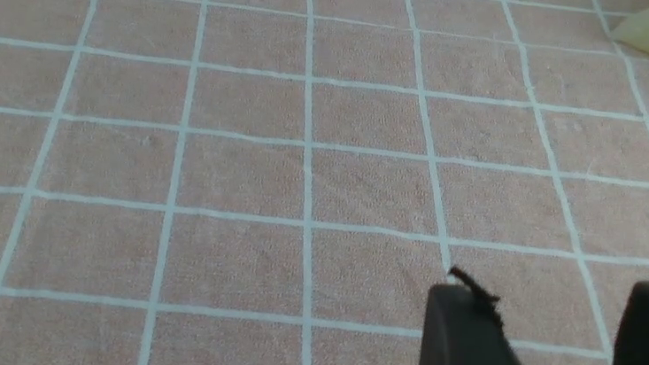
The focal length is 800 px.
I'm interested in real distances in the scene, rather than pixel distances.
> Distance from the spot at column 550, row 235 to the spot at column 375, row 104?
That's roughly 8.5 centimeters.
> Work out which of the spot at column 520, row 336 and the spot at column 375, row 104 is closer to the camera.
That would be the spot at column 520, row 336.
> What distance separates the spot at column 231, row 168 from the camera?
I'd say 29.5 centimeters.
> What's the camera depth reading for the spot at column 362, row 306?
26.5 centimeters from the camera.
